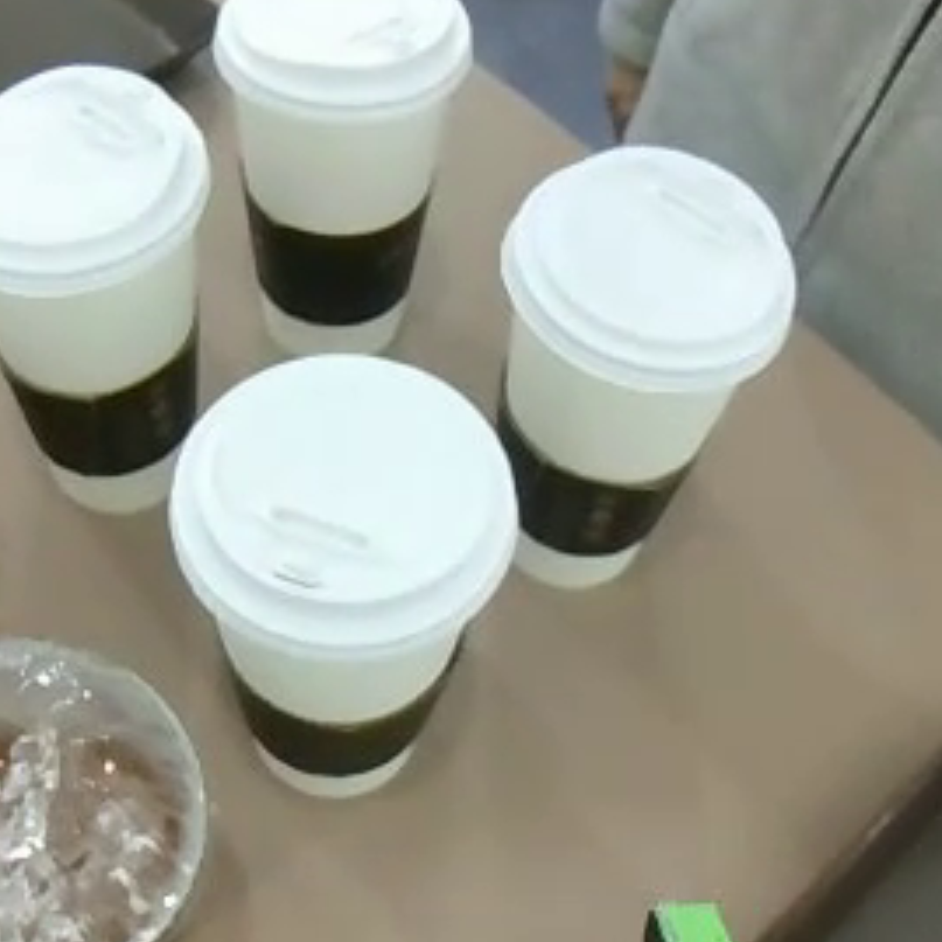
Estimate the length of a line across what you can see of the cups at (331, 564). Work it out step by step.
True size ≈ 8.4 cm
Endpoints: (173, 480), (464, 634)
Size in the image = √((464 - 173)² + (634 - 480)²) = 329 px
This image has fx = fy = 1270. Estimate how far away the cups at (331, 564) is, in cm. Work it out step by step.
Depth = focal length × true size / size in the image = 1270 × 8.4 / 329 = 32.4 cm
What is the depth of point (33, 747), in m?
0.299
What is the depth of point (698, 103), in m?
0.642
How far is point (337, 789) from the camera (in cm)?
44.1
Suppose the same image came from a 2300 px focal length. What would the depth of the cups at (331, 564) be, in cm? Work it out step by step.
Depth = focal length × true size / size in the image = 2300 × 8.4 / 329 = 58.7 cm
